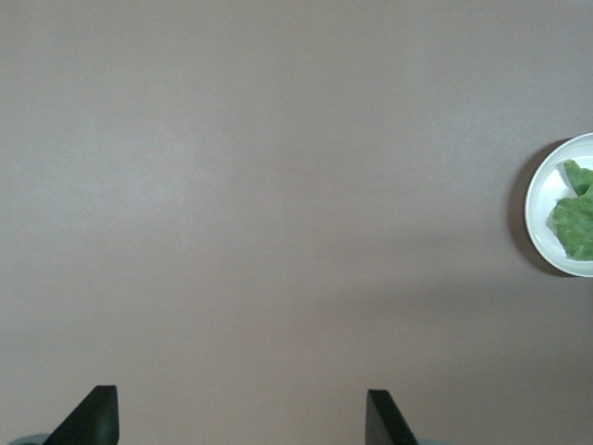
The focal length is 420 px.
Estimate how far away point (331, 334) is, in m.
0.628
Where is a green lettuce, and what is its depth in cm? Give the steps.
Pixel: (582, 218)
Edge pixels: (582, 168), (582, 260)
Span in the image = 260 - 168 = 92 px
True span ≈ 12.8 cm
Depth = focal length × true span / span in the image = 420 × 12.8 / 92 = 58.4 cm
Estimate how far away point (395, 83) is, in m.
0.583
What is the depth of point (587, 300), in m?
0.613
